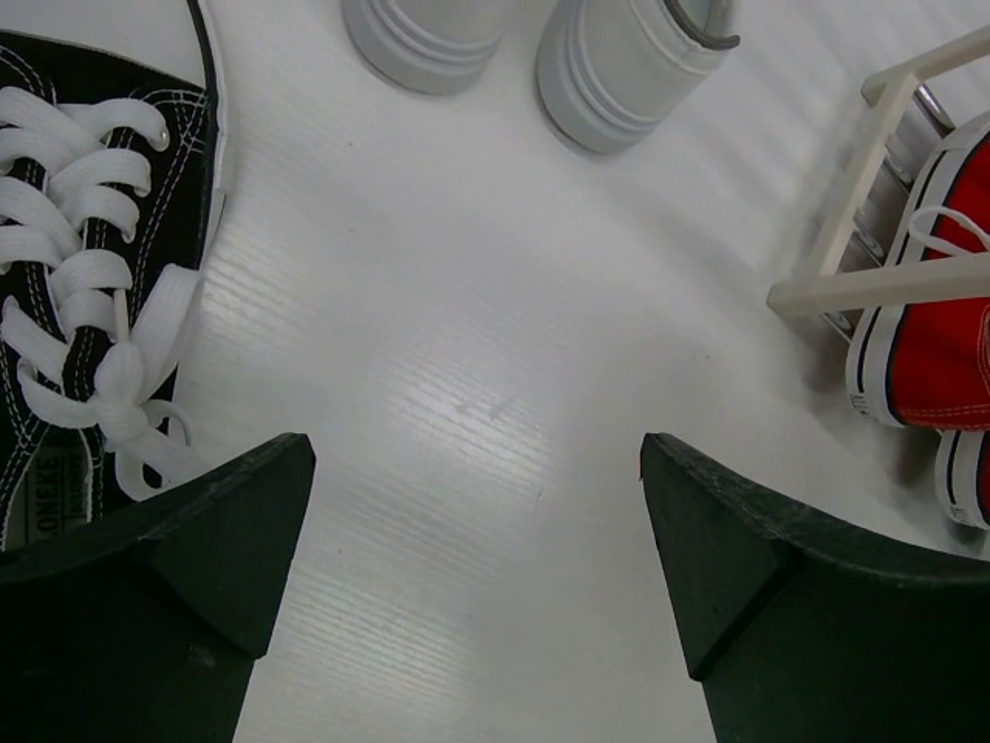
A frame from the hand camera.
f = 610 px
Question: Taking image rows numbered from the top, is the row of the red sneaker at (x=919, y=356) minus the row of the black sneaker at (x=115, y=154) negative or positive?
Answer: Positive.

Question: Which side of the black sneaker at (x=115, y=154) do I put my fingers on to slide it farther from the gripper, right or left, in the camera view?
Answer: Right.

Question: If the black sneaker at (x=115, y=154) is going to bump into the red sneaker at (x=919, y=356) by moving sideways, it has to move which way in the picture, right or left?
Answer: Right.

